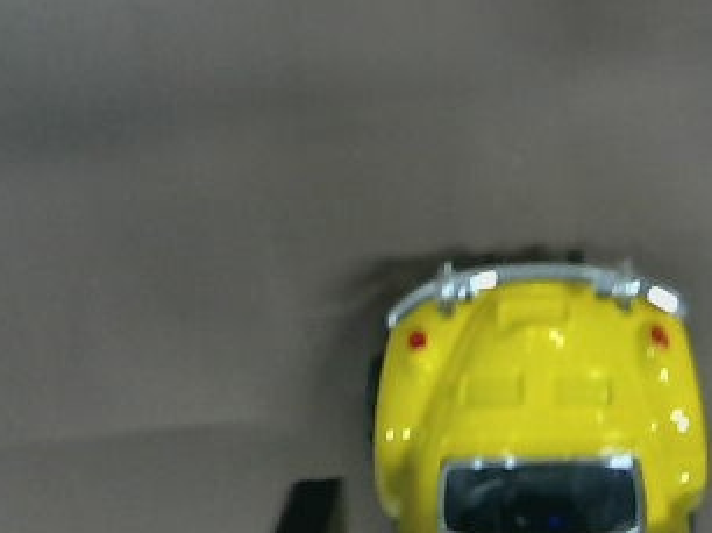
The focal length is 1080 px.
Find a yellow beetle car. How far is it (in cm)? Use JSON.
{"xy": [538, 434], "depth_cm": 14.2}
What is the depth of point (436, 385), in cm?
14.9
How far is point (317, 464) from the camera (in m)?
0.176
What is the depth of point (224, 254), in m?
0.165
